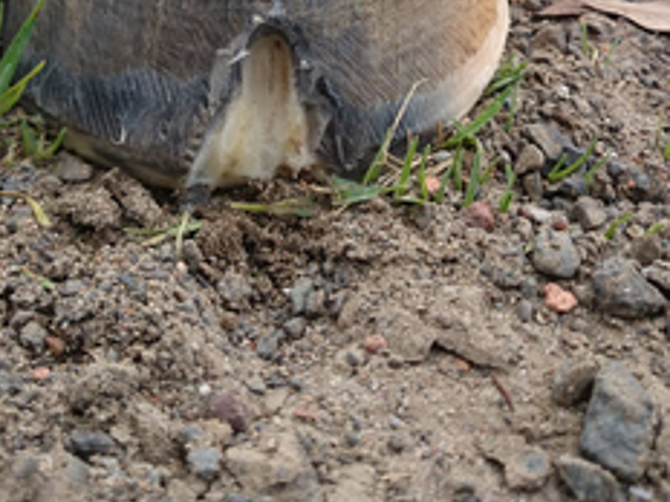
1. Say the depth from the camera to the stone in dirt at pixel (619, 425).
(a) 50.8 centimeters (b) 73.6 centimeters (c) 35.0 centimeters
(a)
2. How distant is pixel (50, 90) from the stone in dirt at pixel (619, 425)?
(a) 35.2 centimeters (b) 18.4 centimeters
(b)
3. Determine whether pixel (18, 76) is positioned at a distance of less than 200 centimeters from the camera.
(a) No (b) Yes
(b)
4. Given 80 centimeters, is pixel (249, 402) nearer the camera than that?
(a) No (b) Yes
(b)
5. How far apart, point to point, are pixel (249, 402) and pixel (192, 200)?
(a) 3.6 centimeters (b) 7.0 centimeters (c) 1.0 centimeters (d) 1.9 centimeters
(b)
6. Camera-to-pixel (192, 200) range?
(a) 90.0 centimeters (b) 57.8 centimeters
(b)
